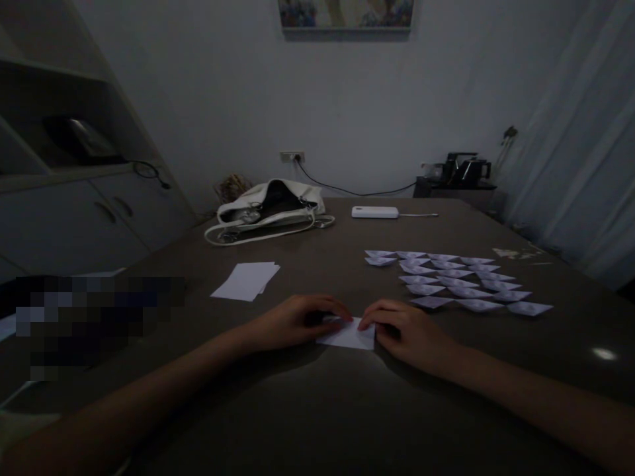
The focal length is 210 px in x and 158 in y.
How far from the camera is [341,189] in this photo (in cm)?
146.2

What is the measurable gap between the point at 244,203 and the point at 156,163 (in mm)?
917

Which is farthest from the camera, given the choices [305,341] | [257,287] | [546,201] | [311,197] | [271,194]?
[546,201]

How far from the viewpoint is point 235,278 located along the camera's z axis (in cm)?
41.2

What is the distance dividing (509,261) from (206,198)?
4.761 ft

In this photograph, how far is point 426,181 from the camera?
1.17m

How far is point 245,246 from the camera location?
2.364ft

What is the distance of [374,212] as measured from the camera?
64.4 centimetres

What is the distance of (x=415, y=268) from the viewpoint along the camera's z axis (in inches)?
14.68

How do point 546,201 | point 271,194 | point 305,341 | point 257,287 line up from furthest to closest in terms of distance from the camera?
point 546,201 > point 271,194 > point 257,287 > point 305,341

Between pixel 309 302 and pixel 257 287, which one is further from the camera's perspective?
pixel 257 287

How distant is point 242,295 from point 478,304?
371mm

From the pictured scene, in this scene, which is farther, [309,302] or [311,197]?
[311,197]

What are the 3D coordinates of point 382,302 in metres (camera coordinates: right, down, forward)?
(0.086, 0.114, 0.268)

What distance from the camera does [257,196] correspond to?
60.8 cm

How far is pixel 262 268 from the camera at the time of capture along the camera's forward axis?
43.3 centimetres

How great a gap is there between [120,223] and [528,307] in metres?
1.44

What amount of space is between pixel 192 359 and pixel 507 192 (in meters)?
1.73

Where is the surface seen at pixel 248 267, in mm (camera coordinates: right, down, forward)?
(-132, 77, 441)

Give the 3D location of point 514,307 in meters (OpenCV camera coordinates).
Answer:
(0.286, 0.136, 0.263)

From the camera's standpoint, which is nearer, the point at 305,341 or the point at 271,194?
the point at 305,341

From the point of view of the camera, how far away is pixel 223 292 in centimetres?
38.4

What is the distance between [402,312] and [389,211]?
485 millimetres
